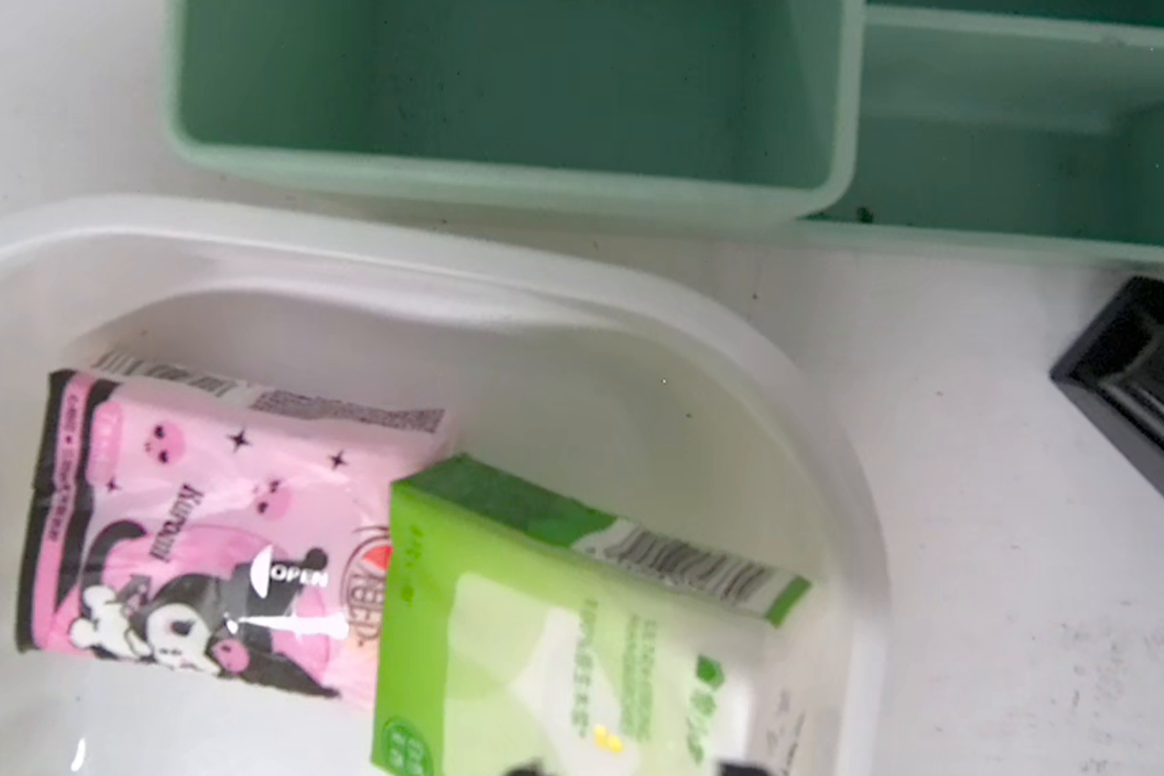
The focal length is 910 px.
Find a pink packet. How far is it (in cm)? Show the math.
Position in the image: (208, 549)
Edge pixels: (33, 494), (389, 556)
Size in the image = sqrt((389 - 33)^2 + (556 - 494)^2) = 361 px
Physical size ≈ 6.4 cm
Distance = focal length * physical size / size in the image = 910 * 6.4 / 361 = 16.1 cm
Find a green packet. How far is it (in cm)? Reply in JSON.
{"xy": [579, 639], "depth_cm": 13.5}
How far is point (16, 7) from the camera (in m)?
0.20
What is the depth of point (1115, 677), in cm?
20.8
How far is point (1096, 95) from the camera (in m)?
0.17
